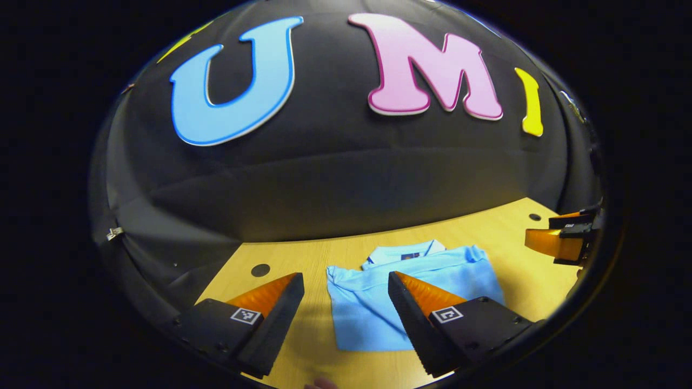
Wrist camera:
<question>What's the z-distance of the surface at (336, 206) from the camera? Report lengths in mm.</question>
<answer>Around 367 mm.</answer>
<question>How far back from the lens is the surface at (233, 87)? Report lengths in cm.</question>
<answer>Around 20.3 cm.</answer>
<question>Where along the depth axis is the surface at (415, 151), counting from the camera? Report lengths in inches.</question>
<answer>11.8 in.</answer>
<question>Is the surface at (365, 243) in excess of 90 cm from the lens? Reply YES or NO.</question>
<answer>NO</answer>
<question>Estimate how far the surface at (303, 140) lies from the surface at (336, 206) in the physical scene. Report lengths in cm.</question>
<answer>Somewhere around 16.9 cm.</answer>
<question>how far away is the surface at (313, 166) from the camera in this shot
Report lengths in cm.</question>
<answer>The depth is 31.3 cm.</answer>
